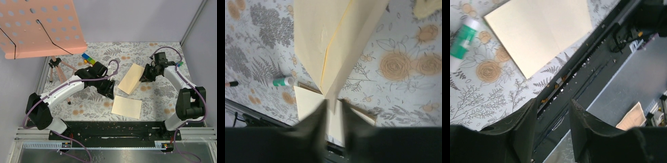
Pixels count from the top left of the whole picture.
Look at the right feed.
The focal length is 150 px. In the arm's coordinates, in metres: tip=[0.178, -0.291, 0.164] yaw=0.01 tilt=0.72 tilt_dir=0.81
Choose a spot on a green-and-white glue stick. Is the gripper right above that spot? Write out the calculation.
Green-and-white glue stick: at (460, 44)
Spot straight below the gripper: (510, 67)
Gap right in the image ~ -0.070 m
Gap up in the image ~ 0.047 m
Image right, in the arm's axes = (cos(yaw), sin(yaw)) = (cos(0.01), sin(0.01)) = (1.000, 0.010)
Image up, in the arm's axes = (-sin(yaw), cos(yaw)) = (-0.010, 1.000)
Move = gap right * image right + gap up * image up = -0.070 * (1.000, 0.010) + 0.047 * (-0.010, 1.000) = (-0.070, 0.046) m
Goal = tip + move = (0.178, -0.291) + (-0.070, 0.046) = (0.108, -0.245) m
Distance to move = sqrt((-0.070)**2 + 0.046**2) = 0.084 m
Lined up (within 0.02 m)? 0.084 >= 0.02, so no
